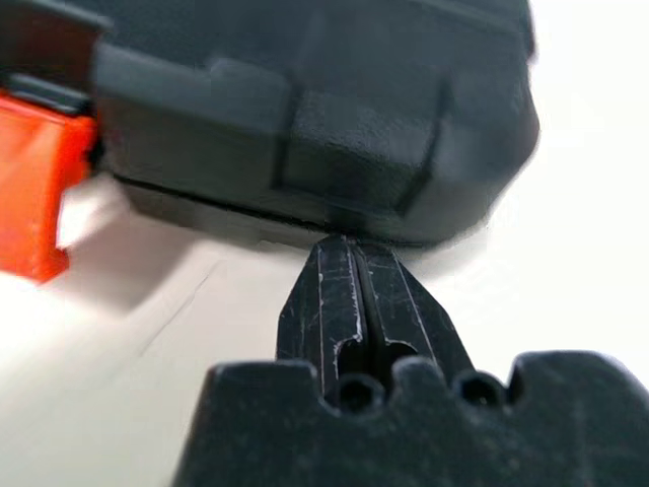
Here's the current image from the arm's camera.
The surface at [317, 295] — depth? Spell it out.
Three inches

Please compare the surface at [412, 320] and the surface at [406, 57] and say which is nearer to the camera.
The surface at [412, 320]

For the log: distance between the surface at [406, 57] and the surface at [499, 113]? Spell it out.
One inch

